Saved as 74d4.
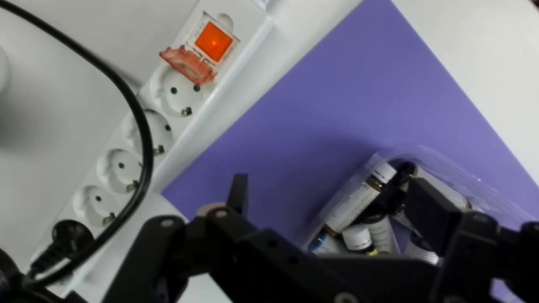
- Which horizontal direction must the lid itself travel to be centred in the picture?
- Left
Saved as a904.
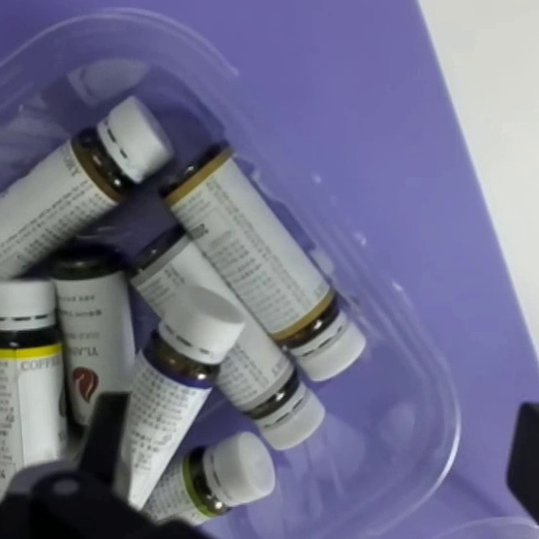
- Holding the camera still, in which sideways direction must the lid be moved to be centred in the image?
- Right
